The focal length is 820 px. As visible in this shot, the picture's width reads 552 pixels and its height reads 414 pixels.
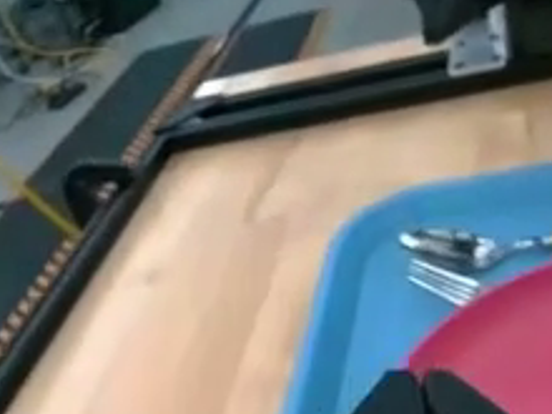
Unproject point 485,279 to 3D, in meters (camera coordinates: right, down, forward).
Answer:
(0.129, 0.045, 0.488)

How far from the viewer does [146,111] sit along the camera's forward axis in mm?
3681

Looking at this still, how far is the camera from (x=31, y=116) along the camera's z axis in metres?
4.16

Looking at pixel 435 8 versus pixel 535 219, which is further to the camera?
pixel 535 219

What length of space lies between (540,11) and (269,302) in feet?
1.16

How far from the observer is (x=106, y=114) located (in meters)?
3.85

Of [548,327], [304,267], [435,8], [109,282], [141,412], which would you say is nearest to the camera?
[548,327]

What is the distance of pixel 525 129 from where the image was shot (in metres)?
0.64

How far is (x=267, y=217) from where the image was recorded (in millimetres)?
648

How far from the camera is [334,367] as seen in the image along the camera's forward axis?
450mm

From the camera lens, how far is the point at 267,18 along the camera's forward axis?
4298mm

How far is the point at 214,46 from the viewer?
4225 mm

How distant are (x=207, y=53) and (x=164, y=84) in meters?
0.31

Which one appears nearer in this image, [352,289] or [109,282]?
[352,289]

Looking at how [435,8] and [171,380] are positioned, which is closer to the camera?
[435,8]

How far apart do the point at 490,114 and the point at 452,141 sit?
0.05 m

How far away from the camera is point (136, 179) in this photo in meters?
0.75

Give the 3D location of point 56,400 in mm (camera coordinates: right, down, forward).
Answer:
(-140, 125, 528)

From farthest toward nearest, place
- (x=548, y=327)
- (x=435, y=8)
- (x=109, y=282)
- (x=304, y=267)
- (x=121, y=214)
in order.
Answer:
1. (x=121, y=214)
2. (x=109, y=282)
3. (x=304, y=267)
4. (x=435, y=8)
5. (x=548, y=327)

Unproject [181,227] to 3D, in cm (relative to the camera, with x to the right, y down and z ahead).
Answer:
(-7.6, 1.8, 68.1)

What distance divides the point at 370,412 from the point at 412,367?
32.0 cm

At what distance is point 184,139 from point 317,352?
0.41 meters

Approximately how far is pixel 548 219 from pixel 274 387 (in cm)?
21.0
